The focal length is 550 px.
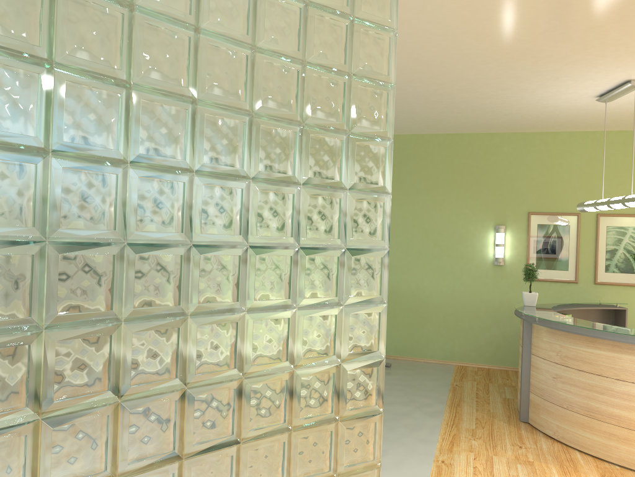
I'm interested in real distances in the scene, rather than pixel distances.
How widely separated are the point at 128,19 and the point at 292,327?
101 centimetres

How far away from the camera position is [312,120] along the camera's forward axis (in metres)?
1.81

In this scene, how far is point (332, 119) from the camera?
187cm

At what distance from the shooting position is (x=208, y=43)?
5.09 feet

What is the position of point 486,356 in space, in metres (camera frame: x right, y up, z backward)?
(2.52, -1.76, -8.19)

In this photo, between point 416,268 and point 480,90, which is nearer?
point 480,90

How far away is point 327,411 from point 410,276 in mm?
6786

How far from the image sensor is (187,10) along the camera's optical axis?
4.95 ft

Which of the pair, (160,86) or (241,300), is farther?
(241,300)

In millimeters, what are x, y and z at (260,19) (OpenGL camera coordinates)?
(-175, 666, -1675)

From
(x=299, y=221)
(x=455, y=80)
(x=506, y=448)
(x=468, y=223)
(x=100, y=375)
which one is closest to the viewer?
(x=100, y=375)

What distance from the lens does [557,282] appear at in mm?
7918

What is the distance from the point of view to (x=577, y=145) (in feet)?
25.8

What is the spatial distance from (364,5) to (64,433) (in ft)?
5.31

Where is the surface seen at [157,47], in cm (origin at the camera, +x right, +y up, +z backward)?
(-42, 50, -145)

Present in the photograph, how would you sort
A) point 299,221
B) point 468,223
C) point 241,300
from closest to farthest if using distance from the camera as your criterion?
1. point 241,300
2. point 299,221
3. point 468,223

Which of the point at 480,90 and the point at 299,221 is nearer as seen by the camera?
the point at 299,221

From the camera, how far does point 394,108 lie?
2.02 metres

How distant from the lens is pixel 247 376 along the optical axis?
5.50 ft

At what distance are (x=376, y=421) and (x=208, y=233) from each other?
96 centimetres

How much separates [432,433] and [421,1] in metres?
3.82

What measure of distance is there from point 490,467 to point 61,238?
4277 mm

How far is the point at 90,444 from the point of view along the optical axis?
1.34 metres
